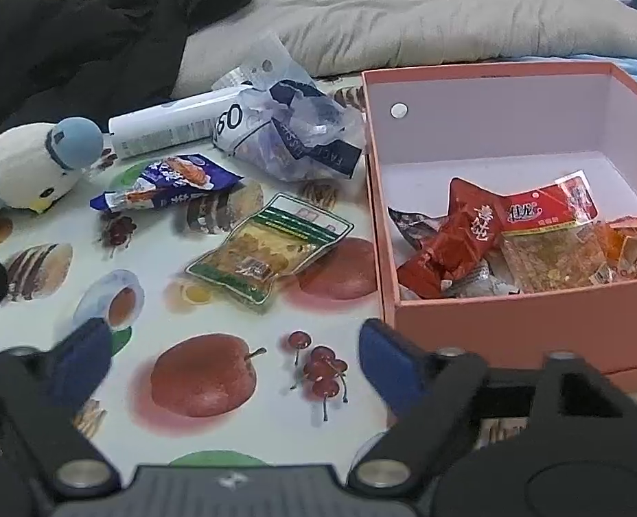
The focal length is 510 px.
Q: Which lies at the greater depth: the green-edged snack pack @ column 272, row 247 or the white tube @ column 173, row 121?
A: The white tube is further.
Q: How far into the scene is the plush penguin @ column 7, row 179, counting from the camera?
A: About 51.7 centimeters from the camera.
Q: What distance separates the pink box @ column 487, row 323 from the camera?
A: Maybe 26.6 centimeters.
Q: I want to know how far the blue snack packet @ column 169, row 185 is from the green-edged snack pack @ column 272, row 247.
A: Somewhere around 14.6 centimeters.
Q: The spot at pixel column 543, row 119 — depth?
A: Roughly 53.8 centimeters from the viewpoint.
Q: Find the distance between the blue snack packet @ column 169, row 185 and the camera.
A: Somewhere near 53.5 centimeters.
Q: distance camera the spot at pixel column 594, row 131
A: Close to 54.2 centimeters.
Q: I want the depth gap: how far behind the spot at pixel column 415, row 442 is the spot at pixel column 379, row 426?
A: The spot at pixel column 379, row 426 sits 26.9 centimeters further back.
